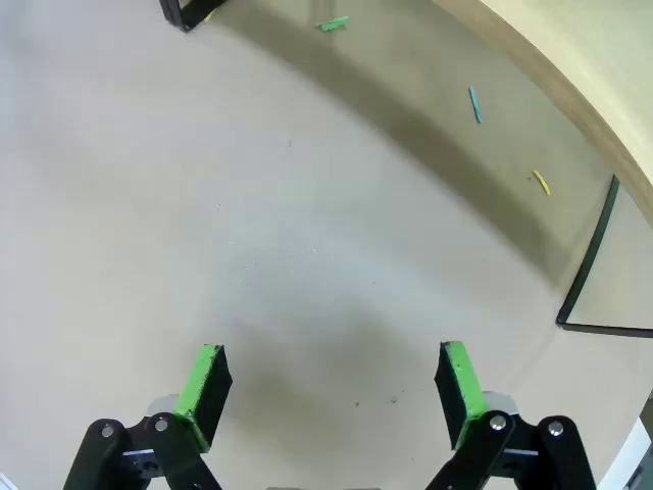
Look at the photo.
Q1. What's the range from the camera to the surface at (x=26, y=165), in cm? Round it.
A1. 22 cm

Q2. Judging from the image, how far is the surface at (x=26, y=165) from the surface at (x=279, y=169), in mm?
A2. 211 mm

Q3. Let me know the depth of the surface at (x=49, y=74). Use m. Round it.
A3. 0.23 m

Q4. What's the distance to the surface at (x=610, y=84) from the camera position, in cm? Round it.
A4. 10 cm

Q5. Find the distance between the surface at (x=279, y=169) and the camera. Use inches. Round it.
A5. 10 in

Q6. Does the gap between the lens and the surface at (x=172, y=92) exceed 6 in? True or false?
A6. true

